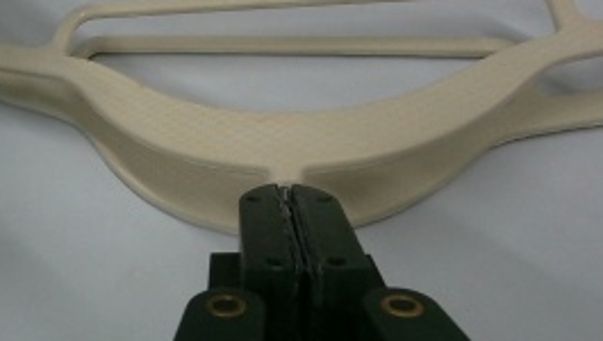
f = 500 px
- Estimate the depth separation of point (331, 146) relative to point (453, 328). No need to be exact.
- 41 mm
- distance from camera to point (237, 319)? No need to be exact.
- 64 mm
- How far is point (71, 148) from point (453, 328)? No need to be exact.
- 138 mm
- Estimate depth: point (244, 157). No need to be exact.
- 107 mm
